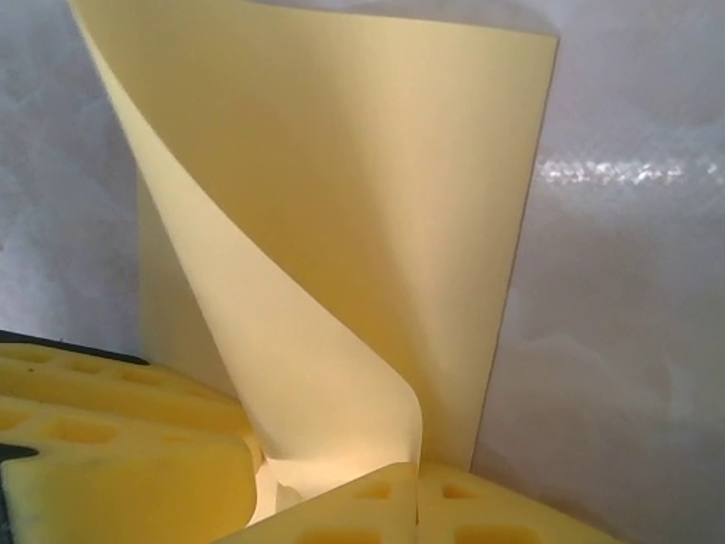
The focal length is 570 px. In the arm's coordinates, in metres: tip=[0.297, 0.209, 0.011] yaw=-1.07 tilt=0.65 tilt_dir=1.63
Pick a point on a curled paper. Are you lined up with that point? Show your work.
Curled paper: pixel (345, 187)
Where the gripper would land if lowered straight down: (436, 479)
Offset right in the image ≈ -0.012 m
Offset up in the image ≈ 0.050 m
Image right, in the arm's axes = (cos(yaw), sin(yaw)) = (cos(-1.07), sin(-1.07)) = (0.480, -0.877)
Image up, in the arm's axes = (-sin(yaw), cos(yaw)) = (0.877, 0.480)
Move = offset right × image right + offset up × image up = -0.012 × (0.480, -0.877) + 0.050 × (0.877, 0.480) = (0.038, 0.035) m
New position = tip + move = (0.297, 0.209) + (0.038, 0.035) = (0.335, 0.244) m
Distance to move = √(0.038² + 0.035²) = 0.052 m
Lined up (within 0.02 m)? 0.052 ≥ 0.02, so no
